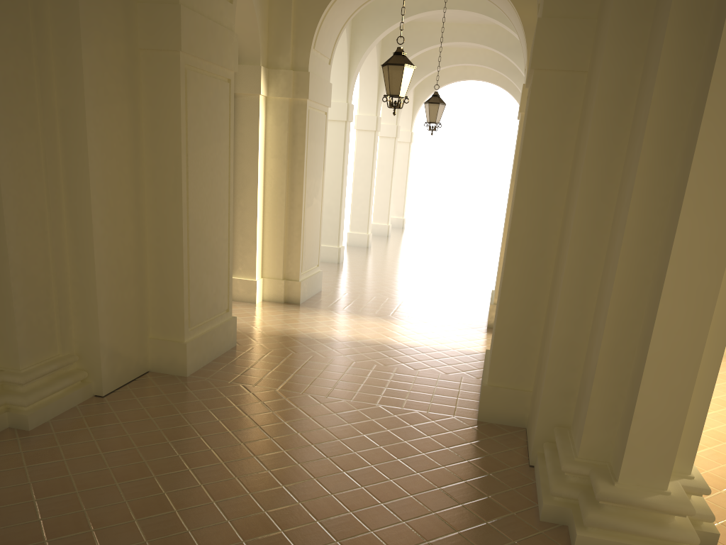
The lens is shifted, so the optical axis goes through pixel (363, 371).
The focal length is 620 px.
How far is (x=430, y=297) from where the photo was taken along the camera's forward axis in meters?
13.3

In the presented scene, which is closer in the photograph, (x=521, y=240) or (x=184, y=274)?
(x=521, y=240)

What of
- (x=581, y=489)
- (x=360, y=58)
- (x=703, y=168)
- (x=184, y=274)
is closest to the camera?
(x=703, y=168)

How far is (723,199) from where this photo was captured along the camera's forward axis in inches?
156

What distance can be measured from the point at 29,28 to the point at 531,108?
460cm

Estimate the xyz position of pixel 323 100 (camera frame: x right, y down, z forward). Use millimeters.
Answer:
(-726, -5001, 11458)

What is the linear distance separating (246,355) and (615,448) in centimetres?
519

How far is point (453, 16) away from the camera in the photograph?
17095mm

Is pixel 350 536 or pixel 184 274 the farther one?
pixel 184 274

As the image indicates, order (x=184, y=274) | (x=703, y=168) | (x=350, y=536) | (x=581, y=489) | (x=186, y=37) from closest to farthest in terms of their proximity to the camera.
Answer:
(x=703, y=168) → (x=350, y=536) → (x=581, y=489) → (x=186, y=37) → (x=184, y=274)

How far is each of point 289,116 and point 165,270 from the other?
4919 millimetres

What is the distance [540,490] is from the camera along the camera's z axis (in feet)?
17.2

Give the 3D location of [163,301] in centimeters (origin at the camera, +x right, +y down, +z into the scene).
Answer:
(-236, -83, 736)

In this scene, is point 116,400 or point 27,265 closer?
point 27,265

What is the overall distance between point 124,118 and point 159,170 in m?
0.64

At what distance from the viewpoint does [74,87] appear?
578cm

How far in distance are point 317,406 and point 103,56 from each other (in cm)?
408

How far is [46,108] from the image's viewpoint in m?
5.75

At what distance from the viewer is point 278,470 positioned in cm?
547

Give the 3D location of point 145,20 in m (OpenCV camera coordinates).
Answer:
(-2.24, -3.62, 6.40)

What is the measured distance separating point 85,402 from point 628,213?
5492 mm

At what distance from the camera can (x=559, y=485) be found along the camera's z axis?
499cm

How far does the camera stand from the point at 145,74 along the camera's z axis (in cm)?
661
